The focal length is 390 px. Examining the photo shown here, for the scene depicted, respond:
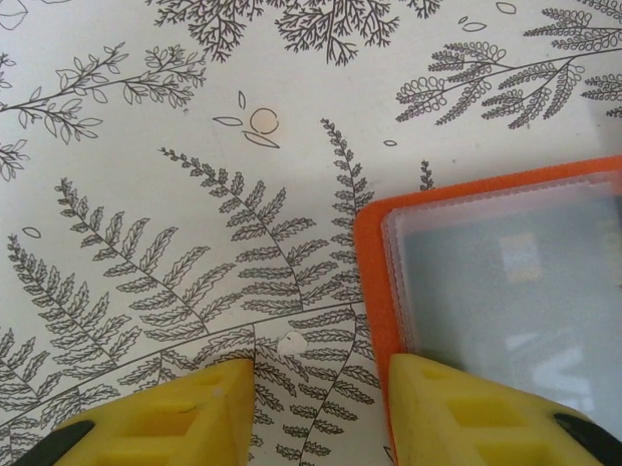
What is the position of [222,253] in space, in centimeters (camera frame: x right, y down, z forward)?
(-2.3, 0.5, 10.1)

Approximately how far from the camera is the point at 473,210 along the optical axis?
0.09 meters

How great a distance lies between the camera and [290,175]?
0.10 metres

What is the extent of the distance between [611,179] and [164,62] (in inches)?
4.70

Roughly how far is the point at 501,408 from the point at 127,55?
0.400ft

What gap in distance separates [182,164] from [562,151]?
9.9 cm

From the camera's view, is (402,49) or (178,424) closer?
(178,424)

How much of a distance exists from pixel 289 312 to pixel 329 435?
0.104ft

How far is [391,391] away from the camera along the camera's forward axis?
0.292 ft

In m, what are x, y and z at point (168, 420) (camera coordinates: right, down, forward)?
(-0.027, 0.035, 0.073)

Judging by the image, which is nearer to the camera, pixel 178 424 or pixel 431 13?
pixel 178 424

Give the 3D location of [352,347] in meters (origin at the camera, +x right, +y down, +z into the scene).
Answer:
(0.010, 0.029, 0.097)

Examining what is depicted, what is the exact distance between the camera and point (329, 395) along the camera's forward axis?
0.317ft

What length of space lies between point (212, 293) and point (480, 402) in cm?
6.5

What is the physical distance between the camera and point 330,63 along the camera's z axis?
0.10 m

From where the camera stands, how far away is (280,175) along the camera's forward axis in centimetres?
10.2

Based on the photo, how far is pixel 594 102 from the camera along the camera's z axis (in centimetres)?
10.1

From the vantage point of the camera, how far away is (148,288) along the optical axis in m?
0.10

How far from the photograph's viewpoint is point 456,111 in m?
0.10
